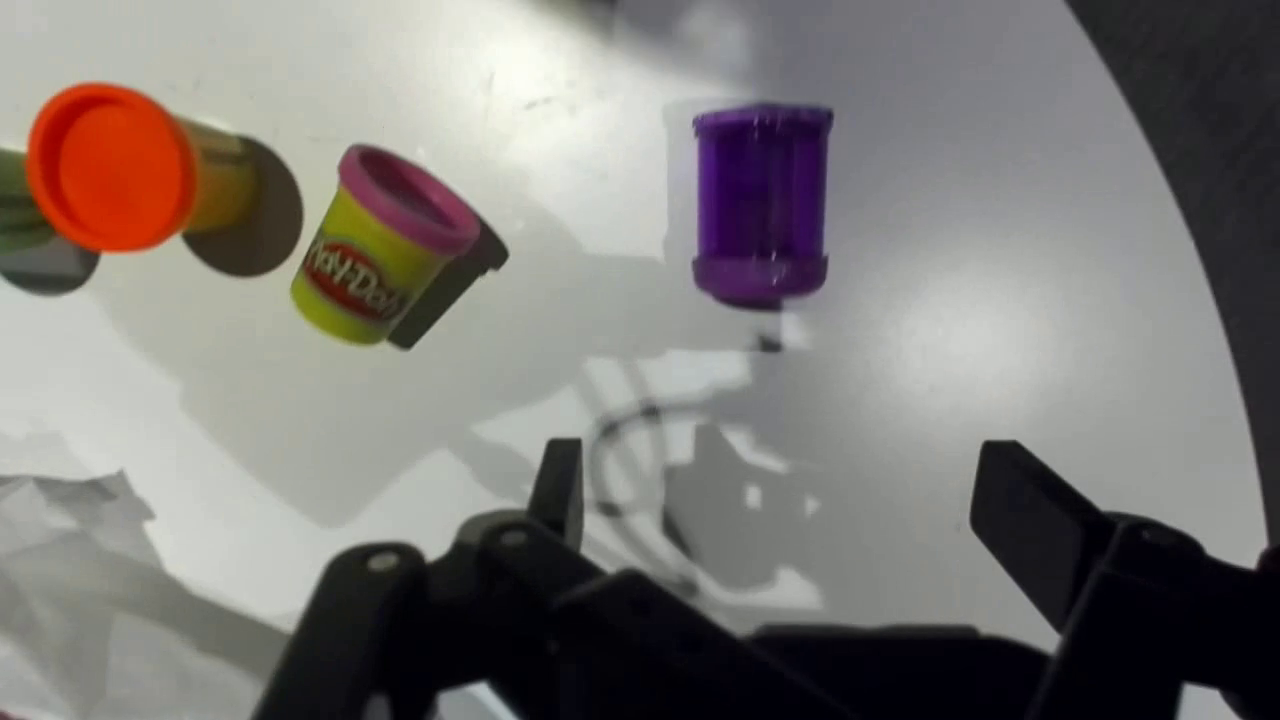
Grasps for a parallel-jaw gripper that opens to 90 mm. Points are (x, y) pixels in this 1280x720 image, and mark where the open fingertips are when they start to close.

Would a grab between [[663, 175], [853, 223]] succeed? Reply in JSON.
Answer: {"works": true}

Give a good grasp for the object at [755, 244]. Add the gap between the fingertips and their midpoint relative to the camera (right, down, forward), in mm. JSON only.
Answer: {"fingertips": [[667, 204], [849, 204]], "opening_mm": 63, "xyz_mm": [39, -56, 255]}

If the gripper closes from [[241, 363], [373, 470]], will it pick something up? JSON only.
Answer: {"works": false, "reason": "misses"}

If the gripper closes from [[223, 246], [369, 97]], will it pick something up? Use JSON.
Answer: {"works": false, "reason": "misses"}

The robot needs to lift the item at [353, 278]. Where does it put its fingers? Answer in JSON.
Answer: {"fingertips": [[289, 181], [492, 325]]}

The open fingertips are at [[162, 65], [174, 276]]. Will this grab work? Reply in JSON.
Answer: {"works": true}

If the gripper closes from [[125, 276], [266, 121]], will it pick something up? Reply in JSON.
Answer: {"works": true}

